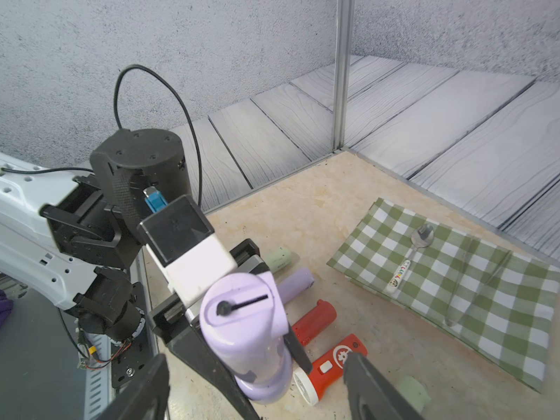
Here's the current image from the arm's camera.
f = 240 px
Give the depth of the black plug located at column 224, row 307 relative to the camera.
[a] 2.0 centimeters [b] 9.5 centimeters [c] 20.7 centimeters [d] 4.3 centimeters
Answer: b
For this image, determine the depth of the spoon located at column 421, row 234.
[a] 23.6 centimeters [b] 34.4 centimeters [c] 16.2 centimeters [d] 50.2 centimeters
Answer: d
Of the spot at column 267, row 33 and the spot at column 64, row 150, which sits deeper in the scene?
[a] the spot at column 267, row 33 [b] the spot at column 64, row 150
Answer: a
Where along the depth axis is the spot at column 438, row 258, counting from the camera?
[a] 224.0 centimeters [b] 47.5 centimeters [c] 21.9 centimeters [d] 103.1 centimeters
Answer: b
